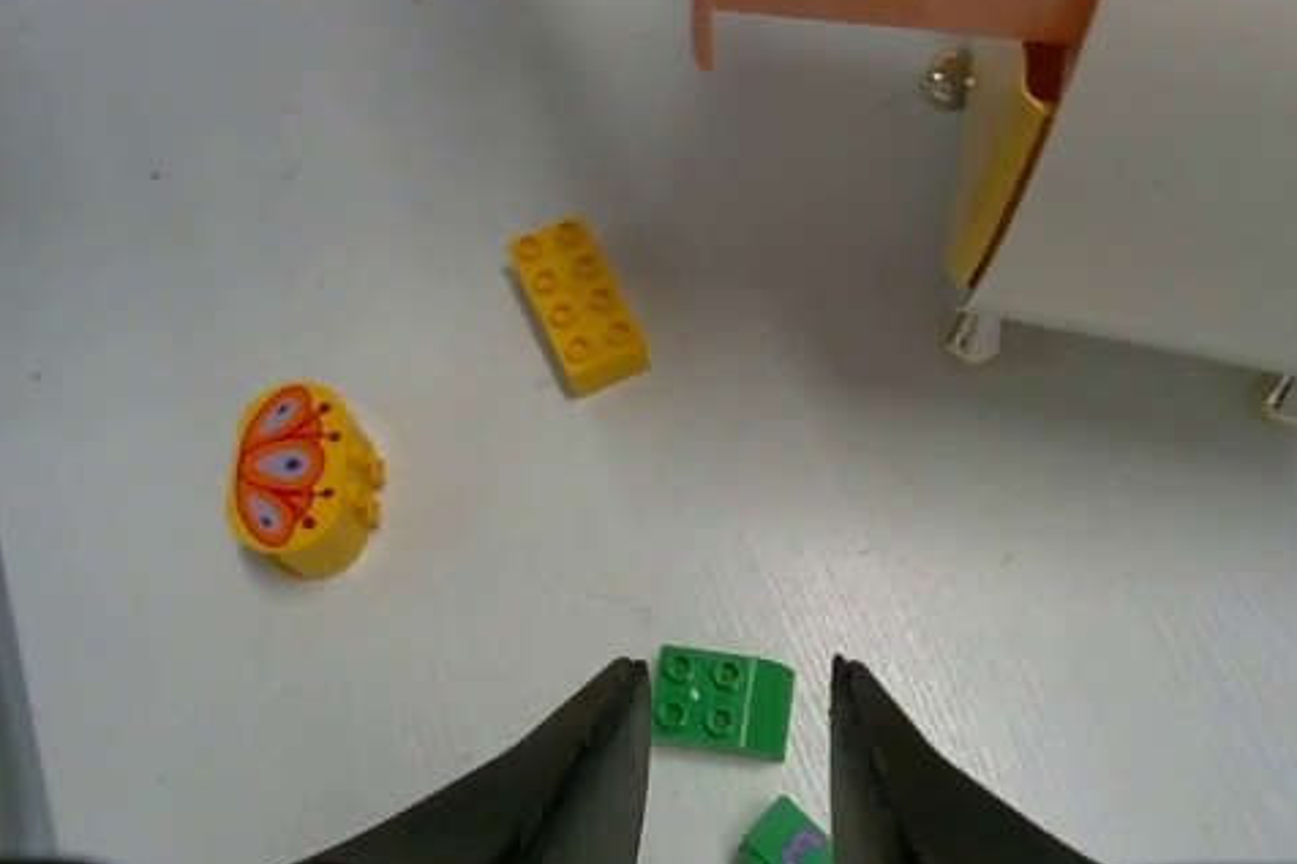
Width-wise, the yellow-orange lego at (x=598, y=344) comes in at 3.1 centimetres.
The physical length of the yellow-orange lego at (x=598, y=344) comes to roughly 6.5 centimetres.
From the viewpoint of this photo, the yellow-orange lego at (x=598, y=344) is 39.6 centimetres away.
